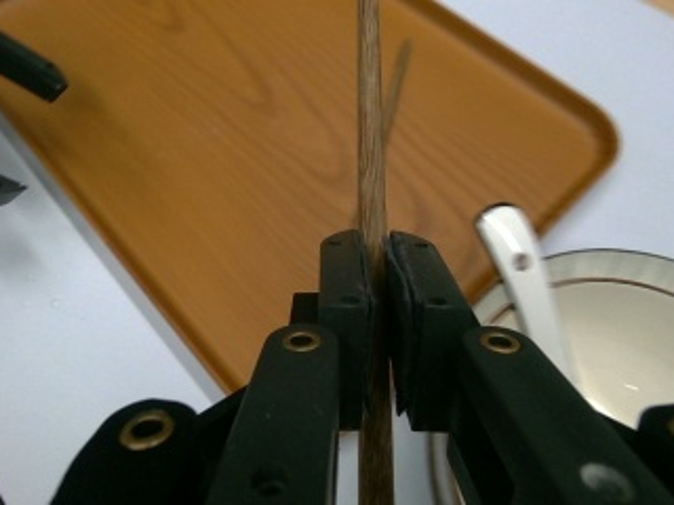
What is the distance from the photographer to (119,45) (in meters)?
0.303

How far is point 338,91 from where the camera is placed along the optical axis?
0.287 m

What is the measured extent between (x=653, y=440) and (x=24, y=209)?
0.290 meters

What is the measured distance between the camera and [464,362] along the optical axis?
7.0cm

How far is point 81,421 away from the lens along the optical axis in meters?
0.203

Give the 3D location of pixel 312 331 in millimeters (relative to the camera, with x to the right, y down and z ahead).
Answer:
(-4, 13, 73)

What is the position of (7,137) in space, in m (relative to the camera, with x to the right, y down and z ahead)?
(-0.196, -0.068, 0.269)

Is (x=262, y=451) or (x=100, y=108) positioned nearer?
(x=262, y=451)

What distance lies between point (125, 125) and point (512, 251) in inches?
9.28

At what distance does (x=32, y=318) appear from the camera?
0.223 m

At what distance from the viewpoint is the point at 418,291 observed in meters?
0.081

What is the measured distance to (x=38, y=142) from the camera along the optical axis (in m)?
0.267

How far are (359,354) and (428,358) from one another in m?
0.012

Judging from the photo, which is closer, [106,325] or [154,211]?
[106,325]

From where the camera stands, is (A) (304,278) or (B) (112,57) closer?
(A) (304,278)

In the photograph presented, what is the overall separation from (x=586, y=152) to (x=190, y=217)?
23.2cm

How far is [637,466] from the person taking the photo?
0.049 meters
